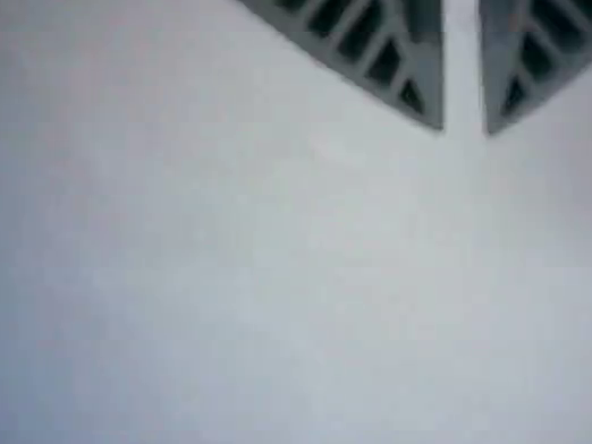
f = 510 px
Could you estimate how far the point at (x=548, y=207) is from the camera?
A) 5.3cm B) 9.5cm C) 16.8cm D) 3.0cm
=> C
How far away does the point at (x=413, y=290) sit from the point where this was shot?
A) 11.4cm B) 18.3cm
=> B
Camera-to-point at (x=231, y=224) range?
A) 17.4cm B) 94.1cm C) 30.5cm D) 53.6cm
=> A
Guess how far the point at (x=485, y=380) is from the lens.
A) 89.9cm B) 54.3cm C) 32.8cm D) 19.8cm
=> D
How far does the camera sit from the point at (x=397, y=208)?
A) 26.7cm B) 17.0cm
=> B
